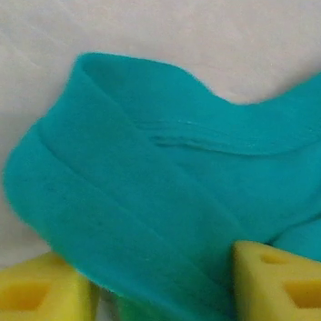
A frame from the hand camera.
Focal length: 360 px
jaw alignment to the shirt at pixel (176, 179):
0.3 cm right, then 2.0 cm up
